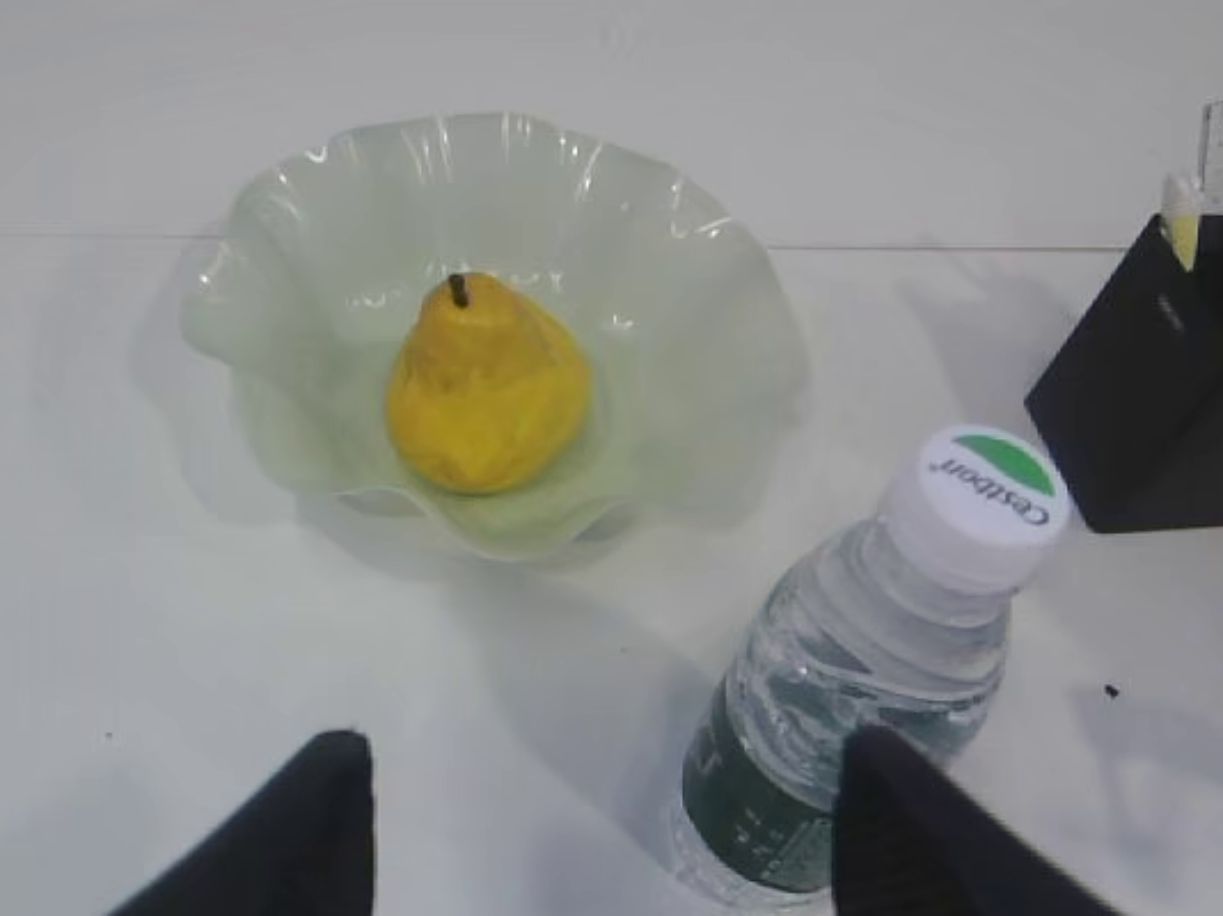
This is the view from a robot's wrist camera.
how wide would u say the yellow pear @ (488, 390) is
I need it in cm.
6.7 cm
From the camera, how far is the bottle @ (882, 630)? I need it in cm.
Looks like 24.1 cm.
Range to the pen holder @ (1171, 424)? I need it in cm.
40.8 cm, roughly.
